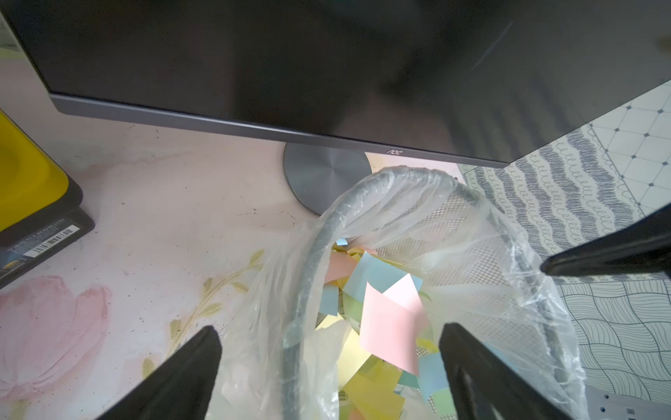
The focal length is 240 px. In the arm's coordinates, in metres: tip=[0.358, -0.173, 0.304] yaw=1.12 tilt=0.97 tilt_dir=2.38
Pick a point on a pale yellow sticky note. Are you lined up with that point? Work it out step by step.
Pale yellow sticky note: pixel (352, 357)
Spot straight below the gripper: (314, 335)
Error right in the image ≈ 0.075 m
Error up in the image ≈ -0.022 m
Image right, in the arm's axes = (cos(yaw), sin(yaw)) = (cos(1.12), sin(1.12)) = (0.436, 0.900)
Image up, in the arm's axes = (-sin(yaw), cos(yaw)) = (-0.900, 0.436)
Move = error right × image right + error up × image up = 0.075 × (0.436, 0.900) + (-0.022) × (-0.900, 0.436) = (0.052, 0.058) m
Goal = tip + move = (0.358, -0.173) + (0.052, 0.058) = (0.410, -0.115) m
Distance to move = √(0.052² + 0.058²) = 0.078 m
Lined up (within 0.02 m)? 0.078 ≥ 0.02, so no
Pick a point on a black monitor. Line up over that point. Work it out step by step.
Black monitor: pixel (457, 81)
Spot straight below the gripper: (314, 335)
Error right in the image ≈ 0.126 m
Error up in the image ≈ 0.196 m
Image right, in the arm's axes = (cos(yaw), sin(yaw)) = (cos(1.12), sin(1.12)) = (0.436, 0.900)
Image up, in the arm's axes = (-sin(yaw), cos(yaw)) = (-0.900, 0.436)
Move = error right × image right + error up × image up = 0.126 × (0.436, 0.900) + 0.196 × (-0.900, 0.436) = (-0.121, 0.199) m
Goal = tip + move = (0.358, -0.173) + (-0.121, 0.199) = (0.237, 0.026) m
Distance to move = √((-0.121)² + 0.199²) = 0.233 m
Already lined up (within 0.02 m)? 0.233 ≥ 0.02, so no
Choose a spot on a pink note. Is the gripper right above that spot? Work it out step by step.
Pink note: pixel (388, 334)
Spot straight below the gripper: (314, 335)
Error right in the image ≈ 0.100 m
Error up in the image ≈ -0.004 m
Image right, in the arm's axes = (cos(yaw), sin(yaw)) = (cos(1.12), sin(1.12)) = (0.436, 0.900)
Image up, in the arm's axes = (-sin(yaw), cos(yaw)) = (-0.900, 0.436)
Move = error right × image right + error up × image up = 0.100 × (0.436, 0.900) + (-0.004) × (-0.900, 0.436) = (0.047, 0.088) m
Goal = tip + move = (0.358, -0.173) + (0.047, 0.088) = (0.405, -0.085) m
Distance to move = √(0.047² + 0.088²) = 0.100 m
Lined up (within 0.02 m)? 0.100 ≥ 0.02, so no
